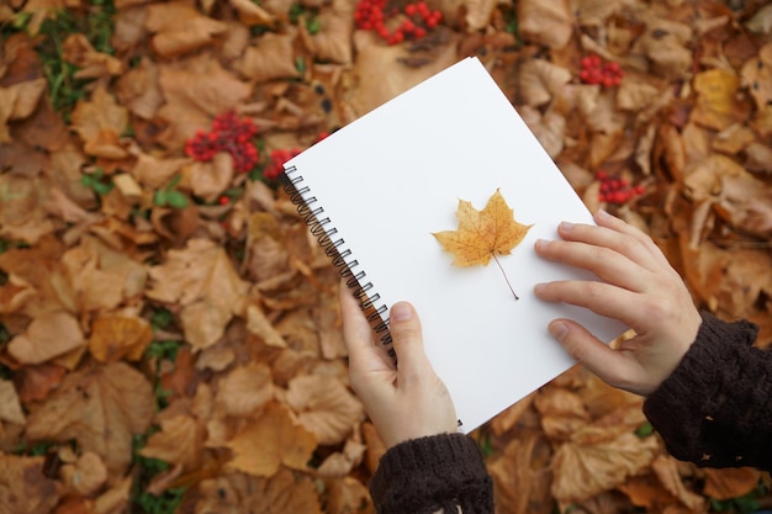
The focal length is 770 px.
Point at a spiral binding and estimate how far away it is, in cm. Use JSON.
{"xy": [338, 253], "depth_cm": 52.8}
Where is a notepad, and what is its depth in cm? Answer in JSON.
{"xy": [418, 202], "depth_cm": 53.5}
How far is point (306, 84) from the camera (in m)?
0.79
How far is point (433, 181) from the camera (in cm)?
53.8
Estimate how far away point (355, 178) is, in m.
0.54
